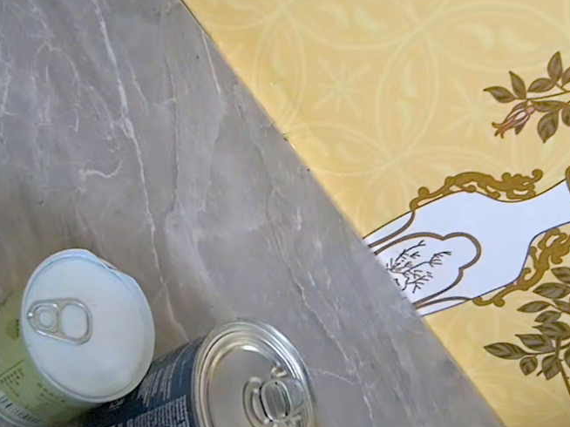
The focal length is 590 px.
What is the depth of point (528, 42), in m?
0.504
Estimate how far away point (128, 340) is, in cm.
31.0
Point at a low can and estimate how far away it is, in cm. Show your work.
Position in the image: (66, 339)
Endpoints: (14, 291), (114, 398)
Apparent span = sqrt((114 - 14)^2 + (398 - 291)^2) = 146 px
Actual span: about 6.9 cm
Distance from the camera = focal length * actual span / apparent span = 590 * 6.9 / 146 = 27.9 cm
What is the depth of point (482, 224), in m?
0.617
